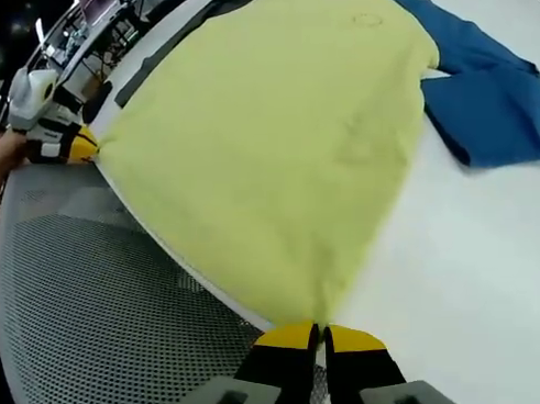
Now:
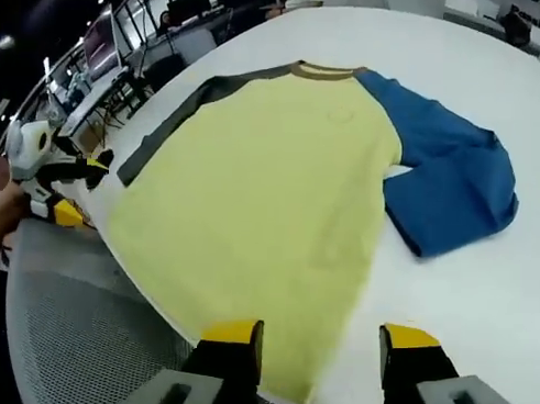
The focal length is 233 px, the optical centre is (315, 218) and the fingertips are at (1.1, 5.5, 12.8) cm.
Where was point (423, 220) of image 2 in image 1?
[469, 127]
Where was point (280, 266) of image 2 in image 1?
[297, 164]
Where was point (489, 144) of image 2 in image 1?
[532, 72]
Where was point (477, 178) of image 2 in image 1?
[522, 98]
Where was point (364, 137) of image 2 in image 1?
[396, 40]
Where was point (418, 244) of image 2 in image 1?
[466, 149]
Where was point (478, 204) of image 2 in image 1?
[525, 125]
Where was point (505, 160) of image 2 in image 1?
out of view
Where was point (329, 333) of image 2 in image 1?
[361, 233]
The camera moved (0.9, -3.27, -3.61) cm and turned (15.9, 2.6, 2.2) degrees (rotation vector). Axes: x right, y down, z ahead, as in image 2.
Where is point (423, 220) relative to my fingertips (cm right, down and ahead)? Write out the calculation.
Match in image 1: (469, 127)
Lens distortion: too large to triangulate
Depth ~ 18.7 cm
Right of the camera ~ 9.4 cm
Down from the camera ~ 0.2 cm
From the fingertips = (right, down, depth) - fingertips = (9.4, 0.2, 18.7) - (1.1, 5.5, 12.8) = (8.3, -5.3, 5.9) cm
Would the fingertips close on that exact spot? no
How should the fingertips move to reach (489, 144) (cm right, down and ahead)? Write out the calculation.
Match in image 1: (532, 72)
Lens distortion: too large to triangulate
Depth ~ 21.3 cm
Right of the camera ~ 21.2 cm
Down from the camera ~ -9.1 cm
From the fingertips = (right, down, depth) - fingertips = (21.2, -9.1, 21.3) - (1.1, 5.5, 12.8) = (20.1, -14.6, 8.5) cm
Would the fingertips close on that exact spot? no
